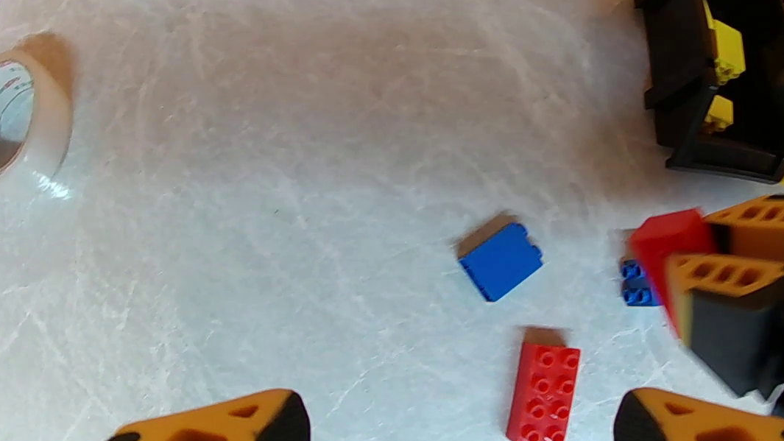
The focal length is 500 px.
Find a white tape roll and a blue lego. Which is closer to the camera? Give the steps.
White tape roll: pixel (34, 149), depth ≈ 21.0 cm
Blue lego: pixel (506, 259), depth ≈ 28.1 cm
Comparison: 21.0 < 28.1
Closer to the camera: white tape roll
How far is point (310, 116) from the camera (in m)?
0.292
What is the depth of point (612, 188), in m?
0.325
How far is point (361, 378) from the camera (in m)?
0.260
